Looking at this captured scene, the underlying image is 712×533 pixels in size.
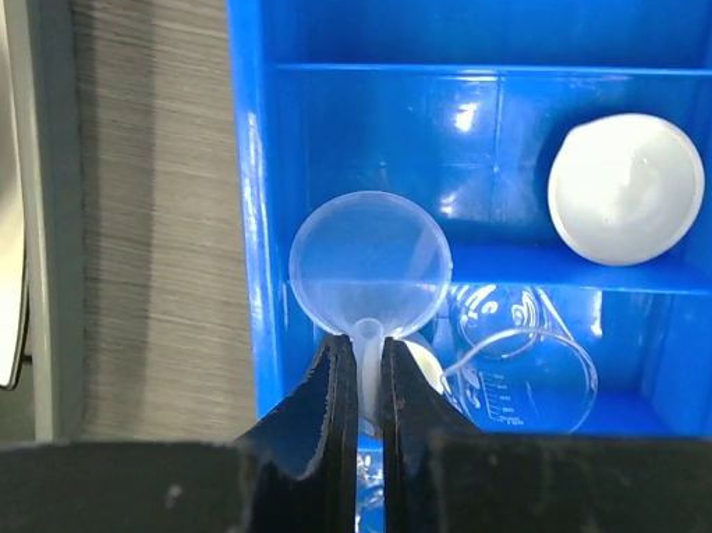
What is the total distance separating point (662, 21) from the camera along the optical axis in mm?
233

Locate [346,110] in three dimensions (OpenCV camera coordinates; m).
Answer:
(-0.004, -0.073, 0.258)

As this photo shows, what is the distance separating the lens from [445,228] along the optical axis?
0.886ft

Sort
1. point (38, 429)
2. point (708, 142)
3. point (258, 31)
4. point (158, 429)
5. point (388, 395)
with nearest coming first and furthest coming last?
point (388, 395), point (258, 31), point (708, 142), point (38, 429), point (158, 429)

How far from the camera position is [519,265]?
0.239m

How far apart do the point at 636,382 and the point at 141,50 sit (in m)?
0.299

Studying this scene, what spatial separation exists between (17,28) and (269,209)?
0.371ft

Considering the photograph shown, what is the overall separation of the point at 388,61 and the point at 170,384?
21.3 cm

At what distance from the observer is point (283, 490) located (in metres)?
0.043

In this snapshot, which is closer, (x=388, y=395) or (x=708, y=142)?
(x=388, y=395)

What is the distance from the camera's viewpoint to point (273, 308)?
0.667ft

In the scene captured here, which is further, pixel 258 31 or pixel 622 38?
pixel 622 38

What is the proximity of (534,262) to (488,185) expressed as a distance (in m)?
0.046

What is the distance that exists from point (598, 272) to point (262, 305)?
0.141 m

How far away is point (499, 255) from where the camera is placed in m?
0.253

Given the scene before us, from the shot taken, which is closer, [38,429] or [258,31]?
[258,31]

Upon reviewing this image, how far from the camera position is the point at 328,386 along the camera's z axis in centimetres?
10.5

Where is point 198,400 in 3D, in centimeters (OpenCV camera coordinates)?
(-9.1, 7.8, 32.0)

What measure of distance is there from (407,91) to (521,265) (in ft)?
0.313

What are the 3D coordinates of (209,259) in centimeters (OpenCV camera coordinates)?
(-7.7, -0.4, 29.1)

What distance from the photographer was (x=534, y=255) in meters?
0.252

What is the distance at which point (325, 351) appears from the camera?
0.425ft

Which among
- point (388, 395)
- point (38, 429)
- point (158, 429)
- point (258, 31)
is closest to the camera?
point (388, 395)
